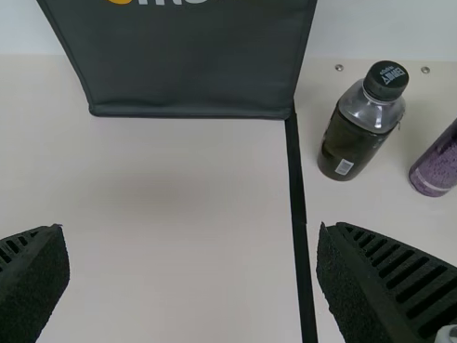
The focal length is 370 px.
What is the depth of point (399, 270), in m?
0.09
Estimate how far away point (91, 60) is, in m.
0.45
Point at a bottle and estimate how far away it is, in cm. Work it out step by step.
Pixel: (372, 108)
Endpoints: (338, 101), (387, 138)
Apparent size = sqrt((387 - 338)**2 + (138 - 101)**2) = 61 px
Real size ~ 6.7 cm
Depth = focal length * real size / apparent size = 370 * 6.7 / 61 = 40.6 cm
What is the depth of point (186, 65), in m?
0.46
